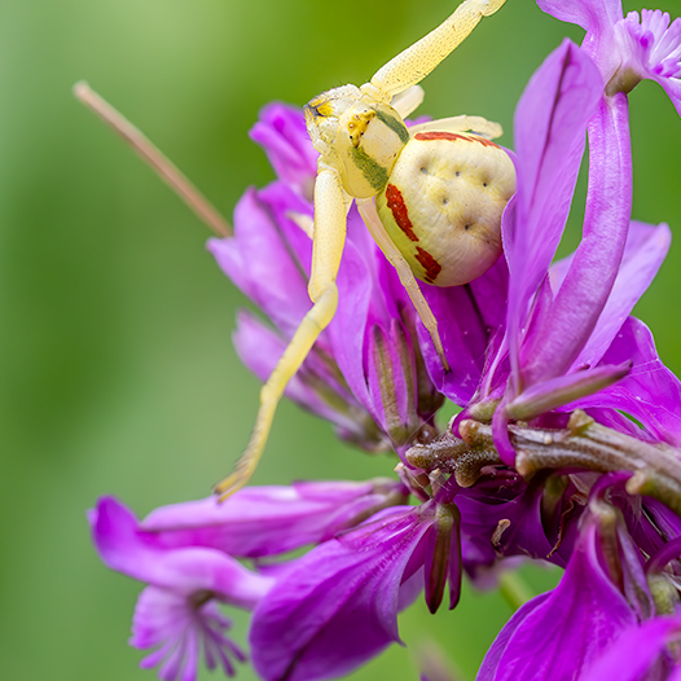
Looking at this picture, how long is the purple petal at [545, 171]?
0.5 inches.
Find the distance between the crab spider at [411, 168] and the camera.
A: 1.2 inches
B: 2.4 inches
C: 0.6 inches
B
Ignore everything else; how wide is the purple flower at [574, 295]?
0.3 inches.
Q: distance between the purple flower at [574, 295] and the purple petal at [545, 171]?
0.2 inches.
